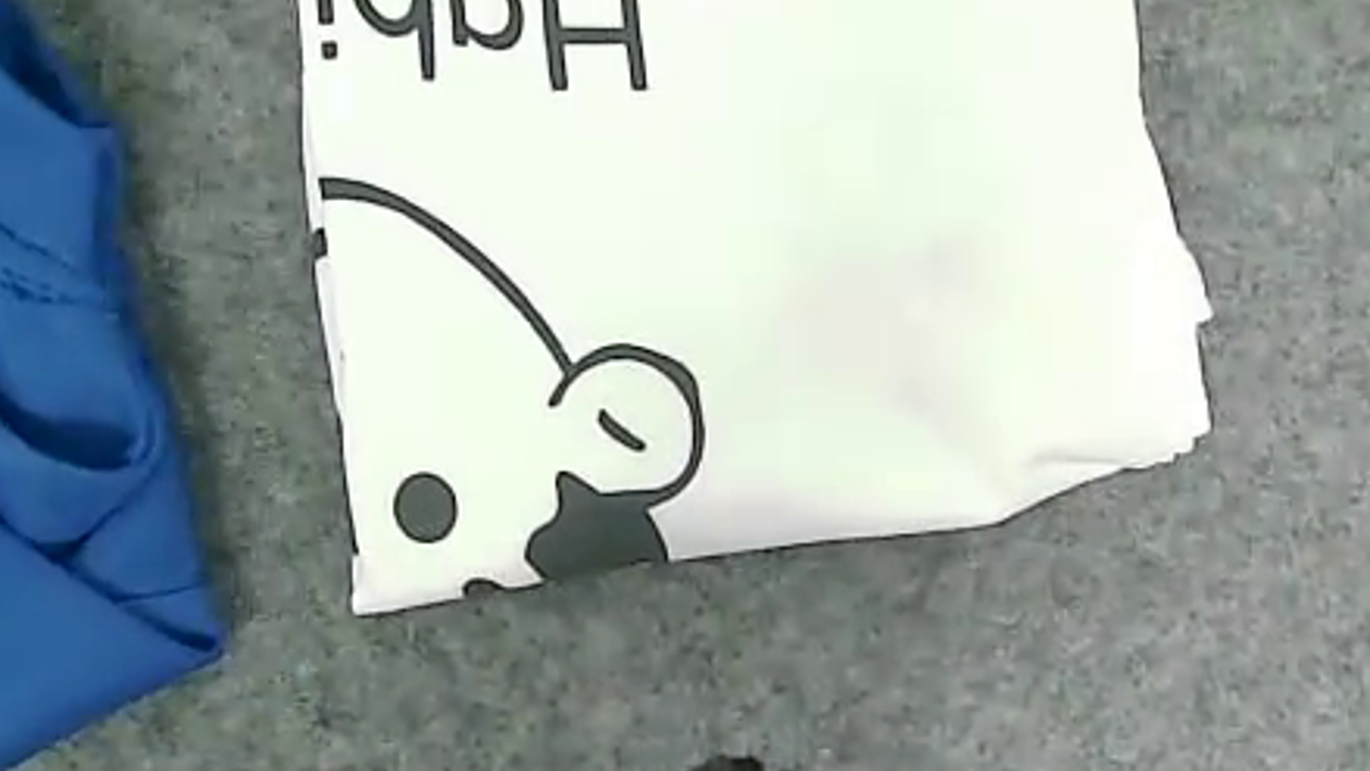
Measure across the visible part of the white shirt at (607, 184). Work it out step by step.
Real span ≈ 13.9 cm
Edges: (310, 219), (1144, 121)
Span in pixels = sqrt((1144 - 310)^2 + (219 - 121)^2) = 840 px
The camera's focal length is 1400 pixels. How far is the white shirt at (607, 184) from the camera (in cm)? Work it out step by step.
Distance = focal length * real span / span in pixels = 1400 * 13.9 / 840 = 23.2 cm
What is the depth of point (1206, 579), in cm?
26.9
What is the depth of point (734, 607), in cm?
25.0
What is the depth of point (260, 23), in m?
0.239
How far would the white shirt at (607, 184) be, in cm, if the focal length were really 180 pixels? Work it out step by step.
Distance = focal length * real span / span in pixels = 180 * 13.9 / 840 = 3.0 cm
